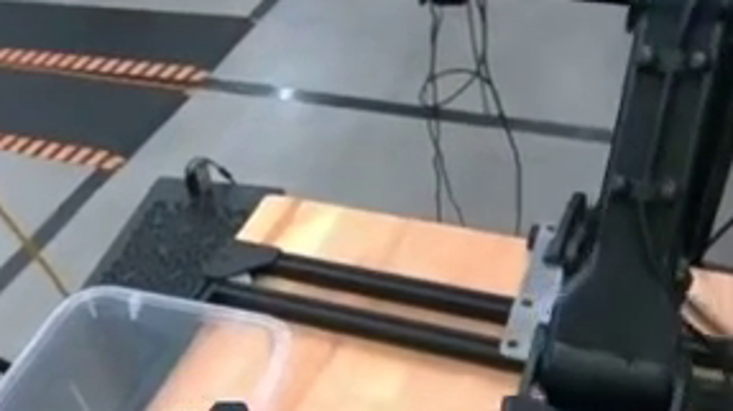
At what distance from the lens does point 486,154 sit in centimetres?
241.1

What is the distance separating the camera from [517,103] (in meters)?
2.618

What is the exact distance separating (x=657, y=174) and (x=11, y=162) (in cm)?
234.6

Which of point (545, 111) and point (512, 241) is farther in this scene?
point (545, 111)

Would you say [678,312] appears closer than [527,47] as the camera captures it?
Yes

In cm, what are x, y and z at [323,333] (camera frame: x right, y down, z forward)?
(-4.3, 12.3, 78.9)

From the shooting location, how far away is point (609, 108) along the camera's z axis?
256.8cm

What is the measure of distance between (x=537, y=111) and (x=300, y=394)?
77.79 inches

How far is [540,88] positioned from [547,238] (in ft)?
6.170

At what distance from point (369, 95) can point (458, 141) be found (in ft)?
1.159

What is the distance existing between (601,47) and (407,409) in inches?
93.53

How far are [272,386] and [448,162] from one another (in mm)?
1875

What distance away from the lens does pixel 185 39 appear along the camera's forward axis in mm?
3017

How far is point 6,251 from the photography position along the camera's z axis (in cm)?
208.8

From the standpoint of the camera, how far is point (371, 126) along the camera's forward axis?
8.284 ft

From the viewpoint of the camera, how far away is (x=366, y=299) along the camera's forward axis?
0.824 meters

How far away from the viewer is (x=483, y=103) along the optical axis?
261.5 centimetres

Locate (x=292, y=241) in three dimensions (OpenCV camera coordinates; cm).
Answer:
(-8.2, 4.0, 89.7)

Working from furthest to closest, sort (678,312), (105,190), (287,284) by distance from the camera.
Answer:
(105,190) → (287,284) → (678,312)

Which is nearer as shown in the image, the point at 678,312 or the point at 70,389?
the point at 678,312

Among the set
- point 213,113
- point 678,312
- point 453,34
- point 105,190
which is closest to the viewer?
point 678,312

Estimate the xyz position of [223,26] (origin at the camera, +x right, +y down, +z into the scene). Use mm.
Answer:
(-533, -650, 3096)

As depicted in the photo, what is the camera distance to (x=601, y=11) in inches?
120.95
